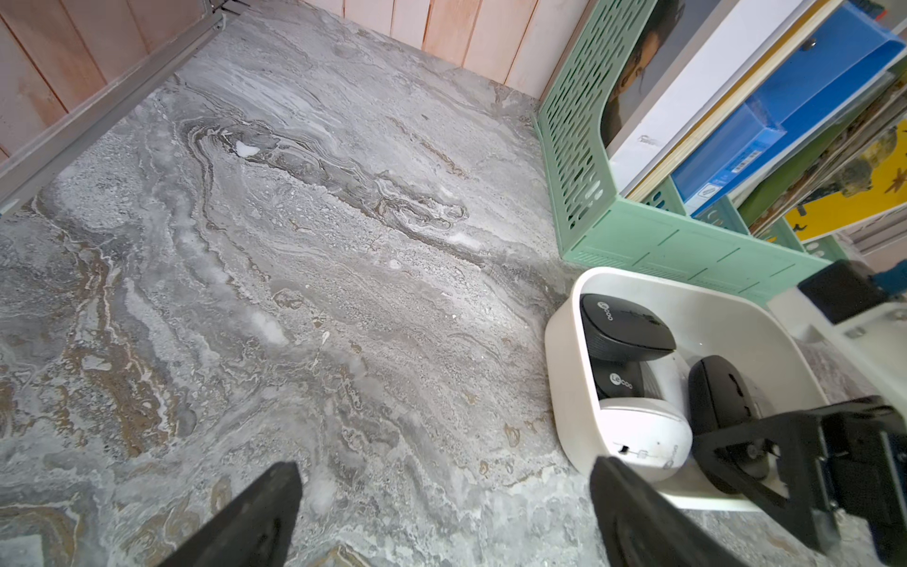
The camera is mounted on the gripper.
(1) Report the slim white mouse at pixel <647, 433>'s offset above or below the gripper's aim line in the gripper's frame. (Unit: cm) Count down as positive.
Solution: 9.8
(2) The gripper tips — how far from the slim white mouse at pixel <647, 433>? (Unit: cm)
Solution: 19.8
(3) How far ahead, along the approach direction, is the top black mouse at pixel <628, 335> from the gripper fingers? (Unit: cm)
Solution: 14.6
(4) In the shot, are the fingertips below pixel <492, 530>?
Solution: no
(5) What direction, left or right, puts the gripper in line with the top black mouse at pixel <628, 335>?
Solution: right
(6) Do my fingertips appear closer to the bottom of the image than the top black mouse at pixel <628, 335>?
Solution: yes
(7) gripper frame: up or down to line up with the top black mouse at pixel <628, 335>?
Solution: down
